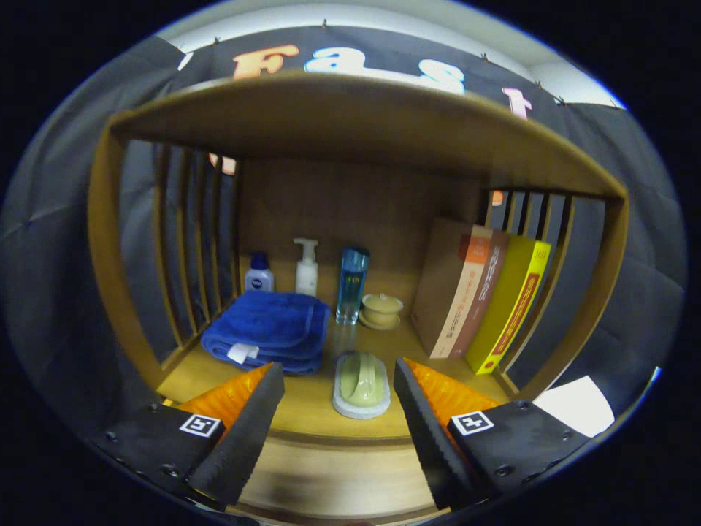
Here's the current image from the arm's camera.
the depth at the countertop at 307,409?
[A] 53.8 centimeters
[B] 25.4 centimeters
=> B
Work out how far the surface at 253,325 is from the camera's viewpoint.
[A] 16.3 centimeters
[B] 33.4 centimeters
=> B
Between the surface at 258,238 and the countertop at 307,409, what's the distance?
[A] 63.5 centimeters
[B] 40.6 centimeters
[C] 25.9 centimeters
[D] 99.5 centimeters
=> B
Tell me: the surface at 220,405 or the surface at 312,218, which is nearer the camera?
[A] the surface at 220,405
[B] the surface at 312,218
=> A
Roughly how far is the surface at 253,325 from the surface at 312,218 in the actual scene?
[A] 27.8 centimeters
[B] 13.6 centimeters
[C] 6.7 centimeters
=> A
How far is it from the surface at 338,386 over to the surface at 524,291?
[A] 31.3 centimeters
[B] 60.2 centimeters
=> A
